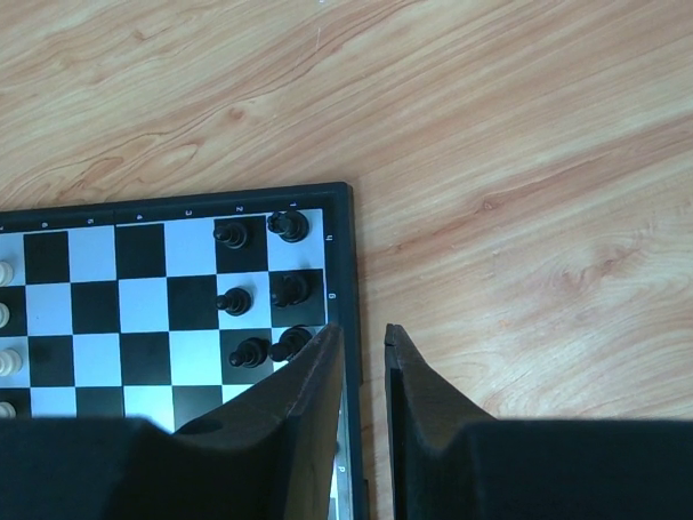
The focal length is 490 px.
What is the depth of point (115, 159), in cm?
30.8
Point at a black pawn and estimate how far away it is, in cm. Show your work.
Location: (288, 223)
Opposite edges: (267, 226), (308, 226)
Size in pixels = 308 - 267 = 41 px
True size: about 2.3 cm
Depth = focal length * true size / size in pixels = 490 * 2.3 / 41 = 27.5 cm
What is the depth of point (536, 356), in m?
0.268
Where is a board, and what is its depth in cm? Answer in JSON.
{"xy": [122, 337], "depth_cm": 29.0}
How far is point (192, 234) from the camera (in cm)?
28.3
